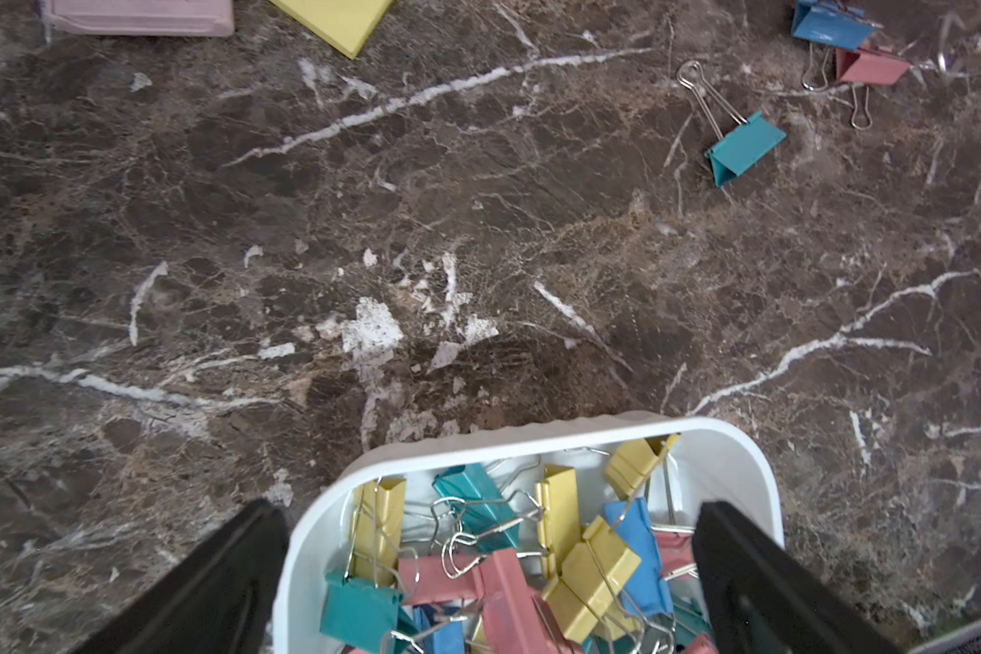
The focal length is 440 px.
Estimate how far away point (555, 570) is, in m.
0.24
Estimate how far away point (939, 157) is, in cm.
35.6
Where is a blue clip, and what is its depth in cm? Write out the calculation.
Position in the image: (824, 23)
Edge pixels: (794, 14), (870, 33)
Apparent span = √((870 - 794)² + (33 - 14)²) = 78 px
True span ≈ 5.4 cm
Distance = focal length × true span / apparent span = 440 × 5.4 / 78 = 30.5 cm
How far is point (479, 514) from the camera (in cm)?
23.8
